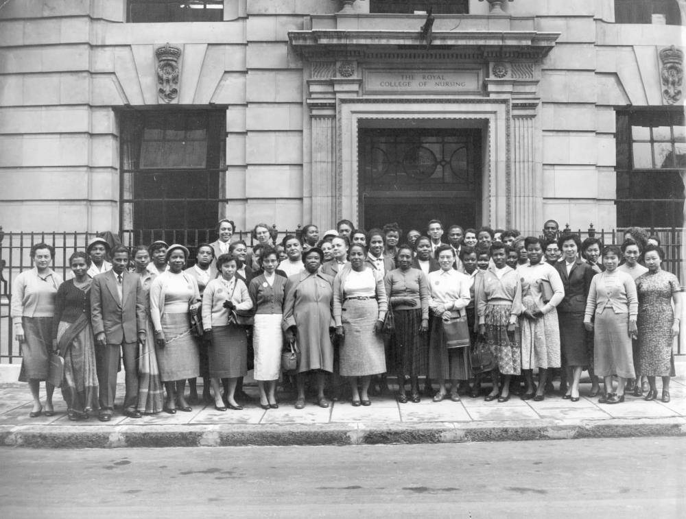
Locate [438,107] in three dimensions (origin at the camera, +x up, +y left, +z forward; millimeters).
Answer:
(2781, -1748, 13047)

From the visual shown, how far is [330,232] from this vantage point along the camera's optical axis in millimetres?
9820

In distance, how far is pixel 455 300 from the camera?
8.84 m

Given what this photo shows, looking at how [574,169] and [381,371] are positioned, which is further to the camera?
[574,169]

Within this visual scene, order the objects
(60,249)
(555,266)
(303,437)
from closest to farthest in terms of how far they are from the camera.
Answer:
(303,437) < (555,266) < (60,249)

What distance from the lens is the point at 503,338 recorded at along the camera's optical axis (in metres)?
8.84

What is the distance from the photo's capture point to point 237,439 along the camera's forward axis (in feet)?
24.4

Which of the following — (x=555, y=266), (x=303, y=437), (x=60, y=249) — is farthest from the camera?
(x=60, y=249)

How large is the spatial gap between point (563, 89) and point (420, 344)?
6.77 m

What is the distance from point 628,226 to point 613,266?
582cm

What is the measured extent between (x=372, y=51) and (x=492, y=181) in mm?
3227

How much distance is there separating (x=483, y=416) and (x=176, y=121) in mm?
8962

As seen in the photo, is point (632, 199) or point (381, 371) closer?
point (381, 371)

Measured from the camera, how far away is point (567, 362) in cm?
895

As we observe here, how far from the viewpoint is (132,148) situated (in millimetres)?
14086

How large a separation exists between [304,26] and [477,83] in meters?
3.35

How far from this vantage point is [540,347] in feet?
28.9

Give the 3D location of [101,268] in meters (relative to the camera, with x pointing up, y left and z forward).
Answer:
(-0.11, 3.01, 8.91)

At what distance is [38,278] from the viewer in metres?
8.52

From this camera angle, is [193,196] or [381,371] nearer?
[381,371]

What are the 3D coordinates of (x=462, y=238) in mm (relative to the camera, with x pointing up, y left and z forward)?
(298, -1723, 10344)

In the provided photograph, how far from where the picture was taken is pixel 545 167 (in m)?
13.2

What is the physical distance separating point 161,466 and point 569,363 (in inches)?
201
